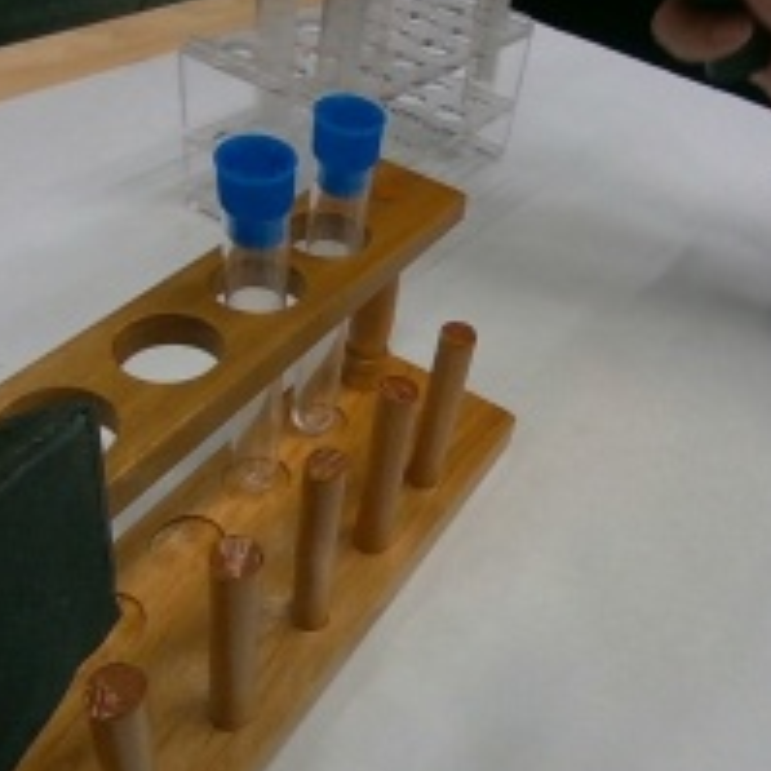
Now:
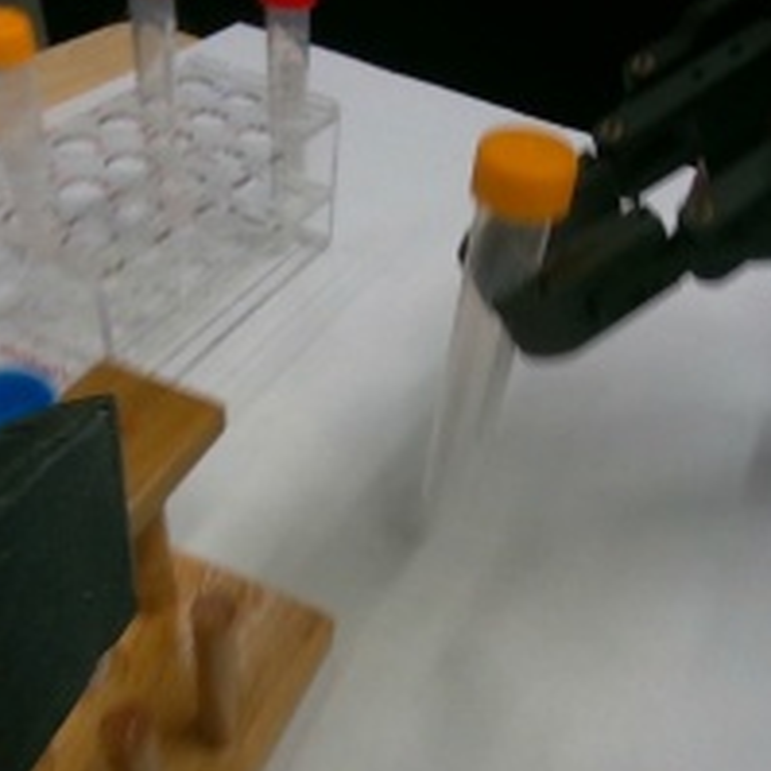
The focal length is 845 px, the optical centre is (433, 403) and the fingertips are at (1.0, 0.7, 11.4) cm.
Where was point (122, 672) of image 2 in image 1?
[342, 425]
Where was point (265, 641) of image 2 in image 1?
[461, 422]
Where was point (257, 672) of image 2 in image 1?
[455, 442]
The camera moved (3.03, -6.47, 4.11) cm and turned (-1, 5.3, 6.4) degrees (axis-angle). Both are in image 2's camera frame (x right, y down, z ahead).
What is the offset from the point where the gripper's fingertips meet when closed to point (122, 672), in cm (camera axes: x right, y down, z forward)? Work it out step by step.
In image 1: (342, 425)
Lens distortion: small
Corrected for the turn = (342, 425) rotated by (1, -5.3, -6.4) degrees = (264, 425)
Parallax in y = 425 - 672 = -247 px
Pixels from centre = 425 - 403 = 22 px
Depth = (focal length * move down - pixels from centre * move ahead) / parallax = (845 * (-6.47) - 22 * 4.11) / (-247) = (-5467.15 - 90.42) / (-247) = -5557.57 / (-247) = 22.5 cm
Right of the camera = (x - centre x) * depth / focal length = (122 - 433) * 22.5 / 845 = -8.3 cm
Down from the camera = (y - centre y) * depth / focal length = (672 - 403) * 22.5 / 845 = 7.2 cm
Offset = (right, down, depth) - fingertips = (-8.3, 7.2, 22.5) - (1.0, 0.7, 11.4) = (-9.3, 6.5, 11.1) cm
Between the fingers? no
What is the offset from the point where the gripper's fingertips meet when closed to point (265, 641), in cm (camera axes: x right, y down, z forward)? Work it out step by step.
In image 1: (461, 422)
Lens distortion: small
Corrected for the turn = (461, 422) rotated by (1, -5.3, -6.4) degrees = (384, 408)
Parallax in y = 408 - 641 = -233 px
Pixels from centre = 408 - 403 = 5 px
Depth = (focal length * move down - pixels from centre * move ahead) / parallax = (845 * (-6.47) - 5 * 4.11) / (-233) = (-5467.15 - 20.55) / (-233) = -5487.7 / (-233) = 23.6 cm
Right of the camera = (x - centre x) * depth / focal length = (265 - 433) * 23.6 / 845 = -4.7 cm
Down from the camera = (y - centre y) * depth / focal length = (641 - 403) * 23.6 / 845 = 6.6 cm
Offset = (right, down, depth) - fingertips = (-4.7, 6.6, 23.6) - (1.0, 0.7, 11.4) = (-5.7, 5.9, 12.2) cm
Between the fingers? no
